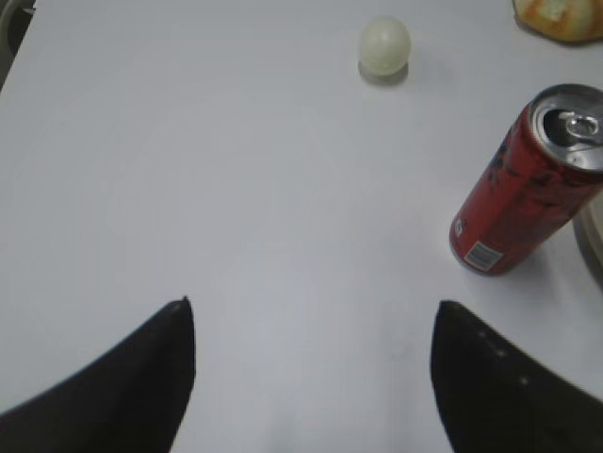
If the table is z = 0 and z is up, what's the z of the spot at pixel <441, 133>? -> 0.0 centimetres
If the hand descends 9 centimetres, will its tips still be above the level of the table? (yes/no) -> yes
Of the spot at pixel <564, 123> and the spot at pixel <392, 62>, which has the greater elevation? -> the spot at pixel <564, 123>
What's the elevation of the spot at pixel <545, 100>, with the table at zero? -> 13.6 centimetres
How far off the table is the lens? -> 31.8 centimetres
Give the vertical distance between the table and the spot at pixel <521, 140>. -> 12.7 centimetres
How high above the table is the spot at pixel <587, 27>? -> 2.0 centimetres
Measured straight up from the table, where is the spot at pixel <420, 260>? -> 0.0 centimetres
